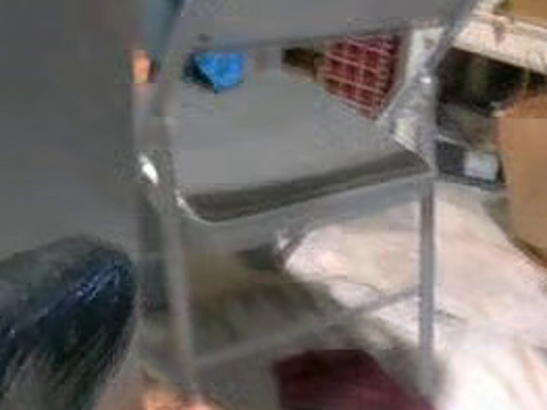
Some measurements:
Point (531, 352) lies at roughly 1.432 meters from the camera.
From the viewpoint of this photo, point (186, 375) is 1.049 meters away.
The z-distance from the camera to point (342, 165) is 1.096 meters.
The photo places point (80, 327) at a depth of 0.087 meters.
